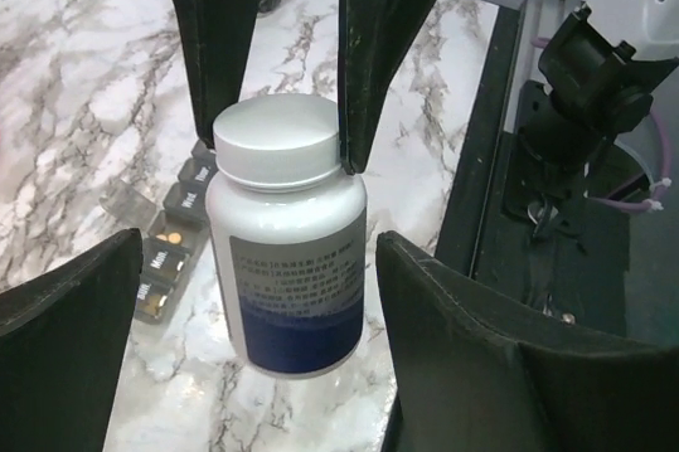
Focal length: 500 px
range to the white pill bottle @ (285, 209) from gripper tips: 2 cm
